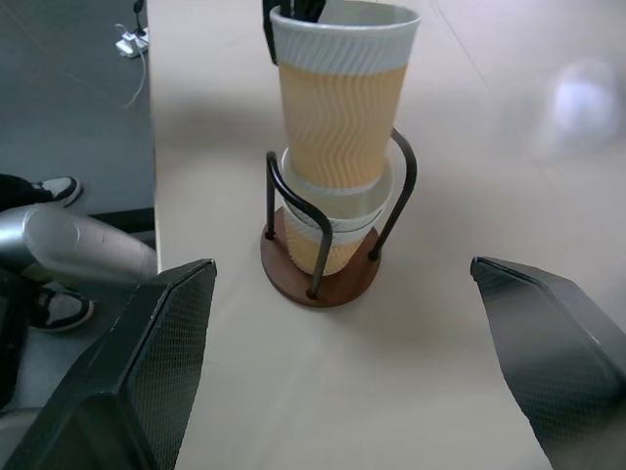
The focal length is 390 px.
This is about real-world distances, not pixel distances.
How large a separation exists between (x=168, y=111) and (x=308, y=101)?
293mm

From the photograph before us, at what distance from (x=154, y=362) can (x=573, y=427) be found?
2.88 inches

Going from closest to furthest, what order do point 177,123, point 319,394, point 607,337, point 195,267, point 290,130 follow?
point 607,337 < point 195,267 < point 290,130 < point 319,394 < point 177,123

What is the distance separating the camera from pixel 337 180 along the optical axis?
0.205 metres

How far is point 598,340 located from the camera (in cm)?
6.2

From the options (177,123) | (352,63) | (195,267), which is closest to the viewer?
(195,267)

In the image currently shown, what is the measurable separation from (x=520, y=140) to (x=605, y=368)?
1.464ft

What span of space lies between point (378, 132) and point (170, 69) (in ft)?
1.168

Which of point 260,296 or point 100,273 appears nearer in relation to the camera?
point 260,296

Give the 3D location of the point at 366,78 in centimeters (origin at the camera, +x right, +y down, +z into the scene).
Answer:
(2.3, -6.3, 15.6)

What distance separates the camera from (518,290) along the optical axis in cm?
8.2

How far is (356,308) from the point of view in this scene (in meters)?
0.318

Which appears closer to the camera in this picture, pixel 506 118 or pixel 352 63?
pixel 352 63

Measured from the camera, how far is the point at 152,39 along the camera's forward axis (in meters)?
0.474

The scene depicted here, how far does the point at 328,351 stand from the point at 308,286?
0.053 meters

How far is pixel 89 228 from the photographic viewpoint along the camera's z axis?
0.477 metres

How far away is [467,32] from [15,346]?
0.670m

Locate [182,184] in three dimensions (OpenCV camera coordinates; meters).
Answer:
(-0.119, -0.047, 0.363)

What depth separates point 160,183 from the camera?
0.362 metres

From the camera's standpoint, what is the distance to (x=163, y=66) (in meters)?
0.448

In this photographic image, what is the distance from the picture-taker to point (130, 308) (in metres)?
0.070

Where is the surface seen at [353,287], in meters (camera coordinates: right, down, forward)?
(0.037, 0.043, 0.316)

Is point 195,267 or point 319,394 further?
point 319,394
